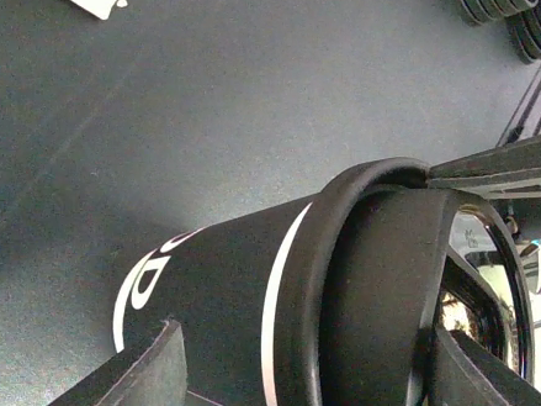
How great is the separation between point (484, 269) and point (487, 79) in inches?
14.66

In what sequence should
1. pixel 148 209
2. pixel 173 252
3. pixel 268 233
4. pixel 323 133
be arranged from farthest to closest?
pixel 323 133
pixel 148 209
pixel 173 252
pixel 268 233

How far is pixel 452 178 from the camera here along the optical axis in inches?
4.37

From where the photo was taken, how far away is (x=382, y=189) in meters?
0.115

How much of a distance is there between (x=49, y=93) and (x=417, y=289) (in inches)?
5.65

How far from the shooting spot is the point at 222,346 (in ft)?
0.379

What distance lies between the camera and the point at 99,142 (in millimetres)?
182

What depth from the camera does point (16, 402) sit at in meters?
0.156

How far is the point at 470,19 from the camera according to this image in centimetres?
42.0

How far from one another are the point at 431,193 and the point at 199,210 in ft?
0.401

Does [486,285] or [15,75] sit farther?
[15,75]

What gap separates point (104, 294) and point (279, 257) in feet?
0.312

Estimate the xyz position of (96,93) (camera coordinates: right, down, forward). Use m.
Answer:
(-0.065, -0.041, 0.183)

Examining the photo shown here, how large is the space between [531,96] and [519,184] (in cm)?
49.3

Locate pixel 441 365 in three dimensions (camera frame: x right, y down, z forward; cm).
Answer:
(3.0, 2.8, 8.3)

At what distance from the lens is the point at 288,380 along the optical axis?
9.2 centimetres

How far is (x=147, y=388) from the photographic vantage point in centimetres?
7.7

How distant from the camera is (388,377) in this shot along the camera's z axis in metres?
0.087

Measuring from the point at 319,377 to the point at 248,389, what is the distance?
0.065 ft

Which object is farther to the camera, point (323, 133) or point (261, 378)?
point (323, 133)

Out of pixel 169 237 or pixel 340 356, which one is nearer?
pixel 340 356

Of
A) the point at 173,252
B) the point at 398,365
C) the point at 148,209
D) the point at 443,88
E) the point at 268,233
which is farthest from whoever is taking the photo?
the point at 443,88

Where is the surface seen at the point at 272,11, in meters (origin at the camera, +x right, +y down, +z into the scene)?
(0.001, -0.100, 0.251)
